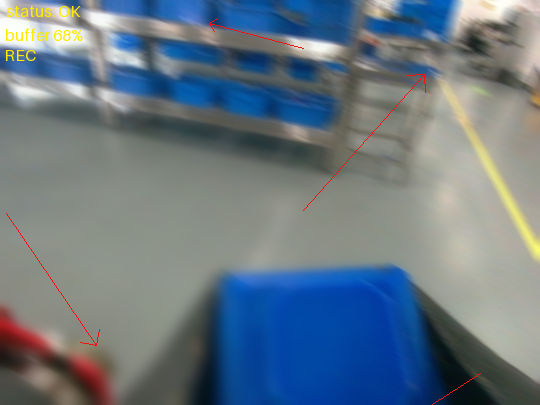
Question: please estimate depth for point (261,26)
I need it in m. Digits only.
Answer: 2.17

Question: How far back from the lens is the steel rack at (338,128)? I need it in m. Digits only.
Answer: 2.43

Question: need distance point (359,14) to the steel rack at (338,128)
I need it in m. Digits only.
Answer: 0.71

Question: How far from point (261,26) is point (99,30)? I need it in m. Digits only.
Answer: 1.27

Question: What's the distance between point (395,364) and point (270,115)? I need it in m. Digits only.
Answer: 2.54

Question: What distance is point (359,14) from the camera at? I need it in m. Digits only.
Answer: 2.04

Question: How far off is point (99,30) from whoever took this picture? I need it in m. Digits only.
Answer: 2.50

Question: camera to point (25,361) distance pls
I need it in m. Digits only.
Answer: 0.37

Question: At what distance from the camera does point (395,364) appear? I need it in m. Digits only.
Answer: 0.07

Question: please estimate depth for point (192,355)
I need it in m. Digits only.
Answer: 0.07

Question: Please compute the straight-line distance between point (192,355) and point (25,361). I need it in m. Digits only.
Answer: 0.43

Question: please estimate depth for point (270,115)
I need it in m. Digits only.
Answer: 2.50

